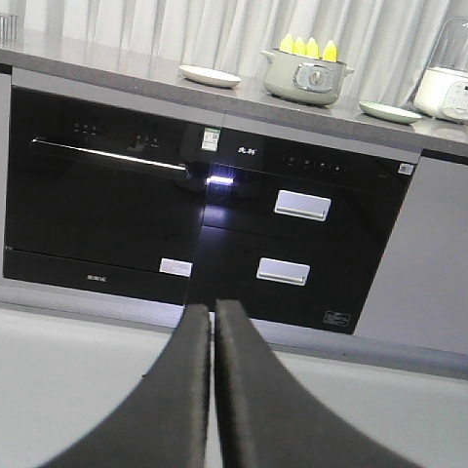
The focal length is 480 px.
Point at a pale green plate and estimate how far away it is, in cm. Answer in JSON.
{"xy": [391, 113], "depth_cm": 146.9}
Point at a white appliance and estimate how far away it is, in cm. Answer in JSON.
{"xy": [457, 69], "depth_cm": 180.7}
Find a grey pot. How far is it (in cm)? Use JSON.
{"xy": [303, 80], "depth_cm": 141.1}
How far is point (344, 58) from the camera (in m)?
1.916
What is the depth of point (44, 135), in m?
1.368
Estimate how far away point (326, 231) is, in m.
1.510
